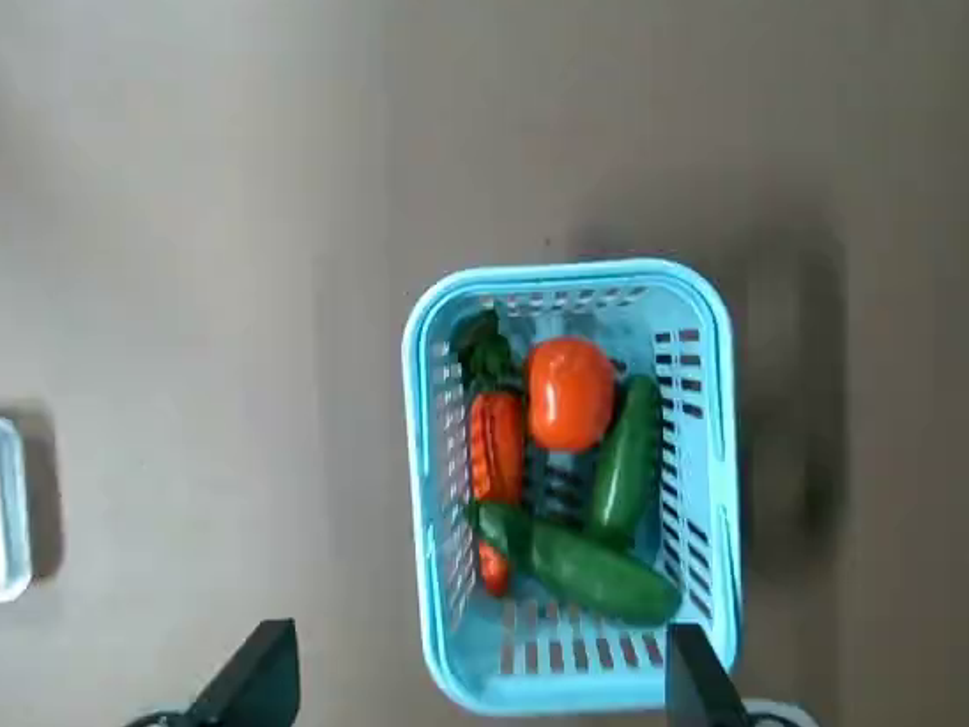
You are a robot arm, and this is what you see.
[request] Quick check: fingertips to the tomato seen at x=566, y=391, along the approach axis, how far, in millimeters?
[reply] 334 millimetres
[request] Measured only along the gripper's pointing direction, how far away from the fingertips is the light-blue shopping basket seen at x=706, y=409, in millimeters?
[reply] 281 millimetres
[request] Is the tomato seen at x=566, y=391 leftward or rightward of the gripper?
[reply] Right
[request] What left-right shift would put the TCP in line with the light-blue shopping basket seen at x=706, y=409, in millimeters?
[reply] 123 millimetres to the right
